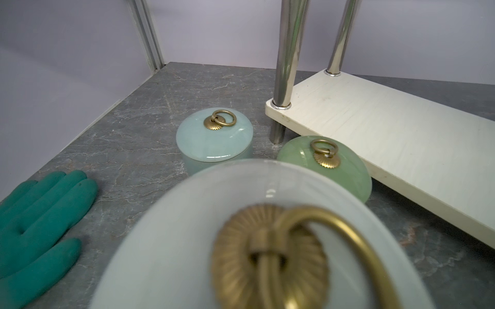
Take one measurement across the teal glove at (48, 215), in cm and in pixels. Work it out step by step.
Real span ≈ 12.6 cm
Edge pixels: (48, 174), (48, 288)
Apparent span = 288 - 174 = 114 px
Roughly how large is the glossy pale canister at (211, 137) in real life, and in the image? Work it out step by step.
Real span ≈ 7.7 cm
Edge pixels: (178, 147), (252, 126)
Apparent span = √((252 - 178)² + (147 - 126)²) = 77 px
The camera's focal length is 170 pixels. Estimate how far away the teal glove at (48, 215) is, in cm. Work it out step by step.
Distance = focal length · real span / apparent span = 170 · 12.6 / 114 = 18.8 cm
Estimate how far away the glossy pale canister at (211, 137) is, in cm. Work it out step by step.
Distance = focal length · real span / apparent span = 170 · 7.7 / 77 = 17.0 cm
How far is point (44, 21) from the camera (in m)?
0.297
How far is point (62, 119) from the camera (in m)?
0.332
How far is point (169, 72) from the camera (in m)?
0.489
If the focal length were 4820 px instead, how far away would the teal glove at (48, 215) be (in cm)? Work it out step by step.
Distance = focal length · real span / apparent span = 4820 · 12.6 / 114 = 532.7 cm
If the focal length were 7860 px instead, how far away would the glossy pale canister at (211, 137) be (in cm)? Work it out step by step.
Distance = focal length · real span / apparent span = 7860 · 7.7 / 77 = 786.0 cm
